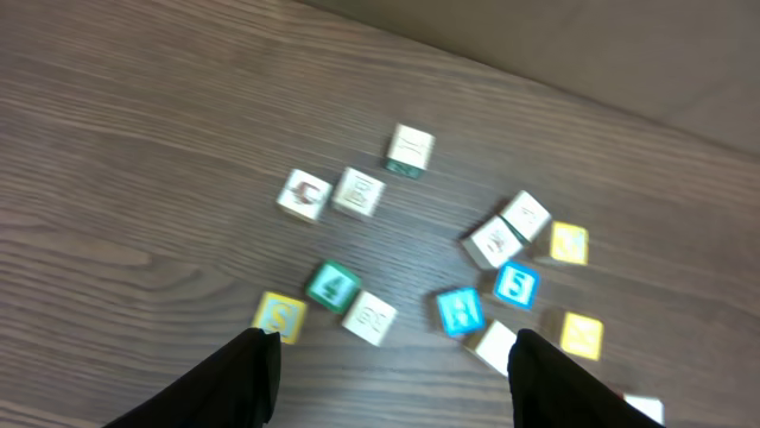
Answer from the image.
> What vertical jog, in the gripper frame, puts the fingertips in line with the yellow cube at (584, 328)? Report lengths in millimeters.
Down: 141 millimeters
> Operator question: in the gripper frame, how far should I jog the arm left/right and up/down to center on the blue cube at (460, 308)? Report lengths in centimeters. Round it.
Right: 6 centimeters / down: 12 centimeters
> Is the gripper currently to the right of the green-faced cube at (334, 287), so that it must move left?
Yes
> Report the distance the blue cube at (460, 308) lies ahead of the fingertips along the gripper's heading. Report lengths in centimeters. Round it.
~16 centimeters
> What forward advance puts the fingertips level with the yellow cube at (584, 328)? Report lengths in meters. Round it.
~0.16 meters
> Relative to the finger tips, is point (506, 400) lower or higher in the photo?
Lower
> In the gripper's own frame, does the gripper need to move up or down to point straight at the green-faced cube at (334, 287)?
Down
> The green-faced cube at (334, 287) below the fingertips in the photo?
No
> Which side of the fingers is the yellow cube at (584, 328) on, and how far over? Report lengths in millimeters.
Right: 161 millimeters
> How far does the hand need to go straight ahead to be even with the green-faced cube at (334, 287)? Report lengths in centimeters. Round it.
~16 centimeters
